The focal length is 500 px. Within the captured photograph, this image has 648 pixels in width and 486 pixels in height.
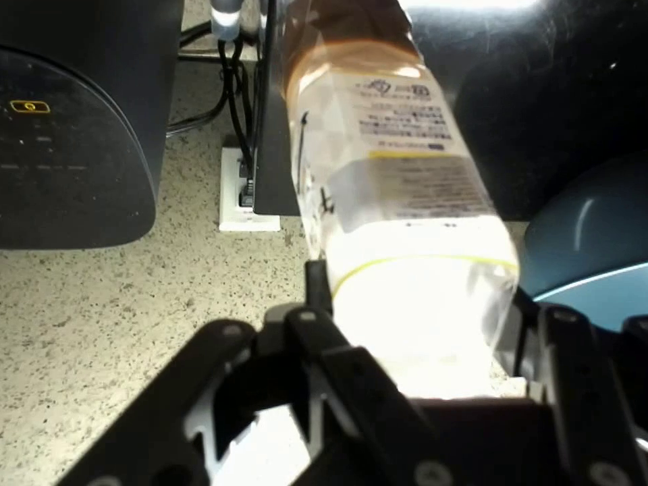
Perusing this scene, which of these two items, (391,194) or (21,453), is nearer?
(391,194)

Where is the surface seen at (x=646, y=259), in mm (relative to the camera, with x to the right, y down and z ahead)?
(224, 12, 350)

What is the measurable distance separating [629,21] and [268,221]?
1.256 feet

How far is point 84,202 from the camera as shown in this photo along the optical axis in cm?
42.6

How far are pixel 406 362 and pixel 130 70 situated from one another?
12.94 inches

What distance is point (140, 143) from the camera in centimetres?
38.0

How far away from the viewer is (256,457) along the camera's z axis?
0.510 m

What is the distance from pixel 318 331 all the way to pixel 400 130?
0.249 ft

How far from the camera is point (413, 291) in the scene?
0.139 m

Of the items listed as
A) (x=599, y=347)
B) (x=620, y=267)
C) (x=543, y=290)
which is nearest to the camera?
(x=599, y=347)

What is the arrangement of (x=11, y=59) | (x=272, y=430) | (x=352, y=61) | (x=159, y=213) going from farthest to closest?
(x=159, y=213), (x=272, y=430), (x=11, y=59), (x=352, y=61)

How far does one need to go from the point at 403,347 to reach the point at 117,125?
0.285 m

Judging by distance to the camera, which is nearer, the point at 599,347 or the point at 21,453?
the point at 599,347

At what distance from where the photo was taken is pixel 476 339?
0.487ft

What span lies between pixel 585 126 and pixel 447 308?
13.32 inches

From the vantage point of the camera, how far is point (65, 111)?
13.08 inches

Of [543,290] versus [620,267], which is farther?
[543,290]

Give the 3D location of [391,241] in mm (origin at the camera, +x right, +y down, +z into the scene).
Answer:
(18, 0, 134)

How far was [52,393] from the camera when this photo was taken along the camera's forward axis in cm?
46.7

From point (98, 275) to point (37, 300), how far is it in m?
0.062

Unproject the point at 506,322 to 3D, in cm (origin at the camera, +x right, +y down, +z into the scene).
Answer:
(5.1, 2.2, 14.1)

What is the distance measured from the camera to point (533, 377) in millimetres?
124

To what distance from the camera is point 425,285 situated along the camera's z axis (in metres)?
0.138
